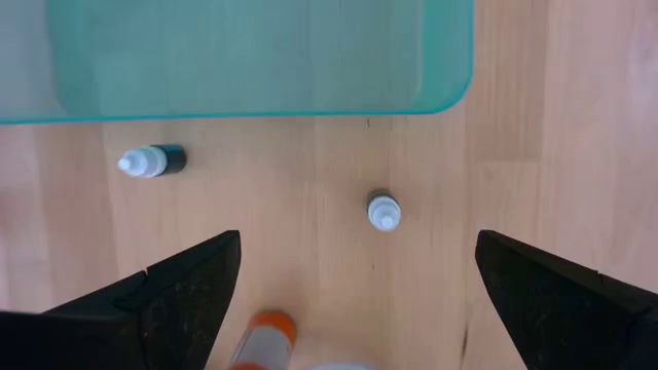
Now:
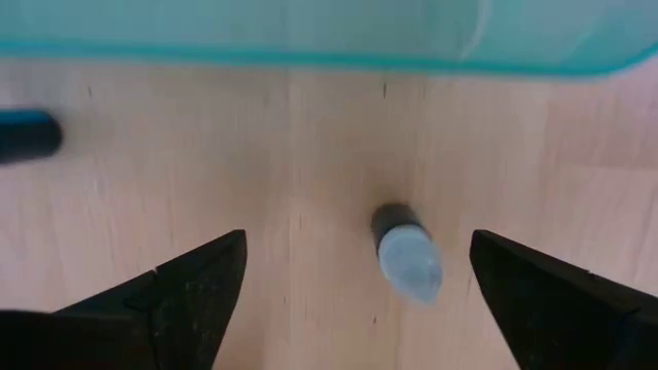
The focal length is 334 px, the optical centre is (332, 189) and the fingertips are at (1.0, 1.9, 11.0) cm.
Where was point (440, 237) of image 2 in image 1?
[409, 209]
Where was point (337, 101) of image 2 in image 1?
[341, 134]
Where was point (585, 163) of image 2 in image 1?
[493, 159]
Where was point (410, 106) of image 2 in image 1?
[384, 134]
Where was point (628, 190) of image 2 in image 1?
[523, 176]
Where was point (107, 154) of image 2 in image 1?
[212, 169]
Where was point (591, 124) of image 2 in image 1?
[493, 133]
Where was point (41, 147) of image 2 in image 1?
[179, 165]
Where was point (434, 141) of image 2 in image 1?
[400, 154]
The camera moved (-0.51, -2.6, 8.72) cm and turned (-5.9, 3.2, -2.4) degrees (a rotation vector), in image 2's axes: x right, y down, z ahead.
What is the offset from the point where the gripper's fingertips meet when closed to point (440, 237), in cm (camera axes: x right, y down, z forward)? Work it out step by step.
In image 1: (409, 209)
Lens distortion: small
With the camera's turn undone = (409, 209) rotated by (5.9, -3.2, 2.4) degrees = (389, 177)
Disparity in y = 177 - 237 = -60 px
Pixels from centre = 177 - 189 = -12 px
Depth = (focal length × move down - pixels from centre × move ahead) / disparity = (334 × (-2.6) - (-12) × 8.72) / (-60) = (-868.4 - (-104.64)) / (-60) = -763.76 / (-60) = 12.7 cm
Right of the camera = (x - centre x) × depth / focal length = (440 - 332) × 12.7 / 334 = 4.1 cm
Down from the camera = (y - centre y) × depth / focal length = (237 - 189) × 12.7 / 334 = 1.8 cm
From the fingertips = (right, down, depth) - fingertips = (4.1, 1.8, 12.7) - (1.0, 1.9, 11.0) = (3.1, -0.1, 1.7) cm
Is that point where the fingertips would close? no
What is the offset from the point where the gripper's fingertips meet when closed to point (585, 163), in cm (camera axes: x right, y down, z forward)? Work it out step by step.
In image 1: (493, 159)
Lens distortion: small
With the camera's turn undone = (493, 159) rotated by (5.9, -3.2, 2.4) degrees = (474, 131)
Disparity in x = 474 - 585 = -111 px
Pixels from centre = 474 - 332 = 142 px
Depth = (focal length × move right - pixels from centre × move ahead) / disparity = (334 × (-0.51) - 142 × 8.72) / (-111) = (-170.34 - 1238.24) / (-111) = -1408.58 / (-111) = 12.7 cm
Right of the camera ≈ 9.8 cm
Down from the camera ≈ -1.0 cm
From the fingertips = (right, down, depth) - fingertips = (9.8, -1.0, 12.7) - (1.0, 1.9, 11.0) = (8.8, -2.9, 1.7) cm
Is that point where the fingertips would close? no
